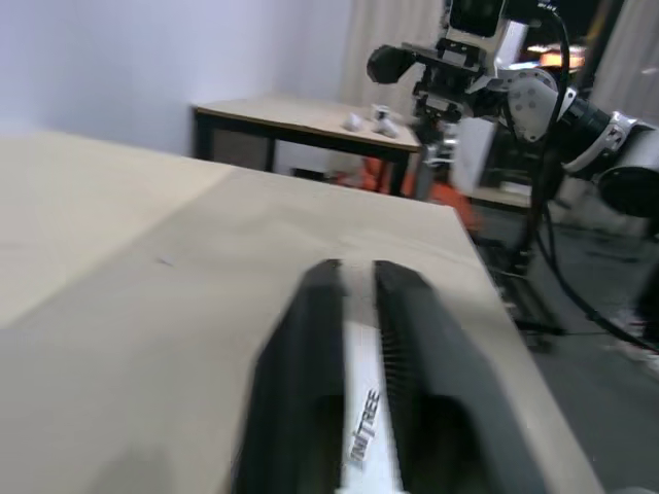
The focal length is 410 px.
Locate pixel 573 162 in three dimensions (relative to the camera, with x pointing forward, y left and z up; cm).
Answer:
(35.2, -21.4, 7.6)

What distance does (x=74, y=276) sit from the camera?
0.312 m

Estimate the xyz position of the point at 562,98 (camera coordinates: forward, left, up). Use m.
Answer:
(0.329, -0.192, 0.124)

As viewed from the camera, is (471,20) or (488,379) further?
(471,20)

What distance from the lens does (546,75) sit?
33.8 centimetres

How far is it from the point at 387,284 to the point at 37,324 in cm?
26.7

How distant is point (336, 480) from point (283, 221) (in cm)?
44.2

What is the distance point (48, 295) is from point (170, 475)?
0.183 meters

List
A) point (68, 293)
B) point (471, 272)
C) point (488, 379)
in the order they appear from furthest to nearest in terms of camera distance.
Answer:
point (471, 272)
point (68, 293)
point (488, 379)

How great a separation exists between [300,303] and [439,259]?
0.413 metres

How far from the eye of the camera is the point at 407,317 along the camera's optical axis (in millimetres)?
71

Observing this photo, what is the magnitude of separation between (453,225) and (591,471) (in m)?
0.414

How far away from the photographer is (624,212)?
337mm

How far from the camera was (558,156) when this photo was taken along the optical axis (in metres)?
0.355

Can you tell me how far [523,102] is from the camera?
0.344 m

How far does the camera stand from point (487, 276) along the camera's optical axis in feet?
1.471

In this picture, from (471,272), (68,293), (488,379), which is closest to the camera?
(488,379)

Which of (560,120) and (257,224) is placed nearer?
(560,120)

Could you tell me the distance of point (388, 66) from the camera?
33.1 cm

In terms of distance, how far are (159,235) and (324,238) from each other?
0.177 metres

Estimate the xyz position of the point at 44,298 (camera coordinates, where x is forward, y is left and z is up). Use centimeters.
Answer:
(28.0, 19.8, -3.5)

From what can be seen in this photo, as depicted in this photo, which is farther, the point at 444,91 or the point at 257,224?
the point at 257,224

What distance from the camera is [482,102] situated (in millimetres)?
349
